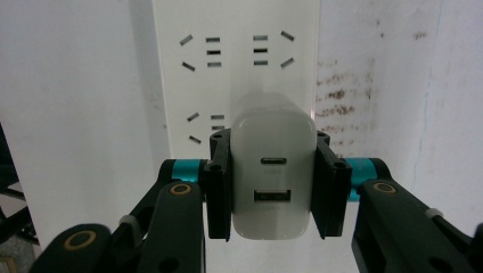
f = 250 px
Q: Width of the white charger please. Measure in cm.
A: 2.9 centimetres.
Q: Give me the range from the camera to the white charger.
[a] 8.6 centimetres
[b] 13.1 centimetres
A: [a] 8.6 centimetres
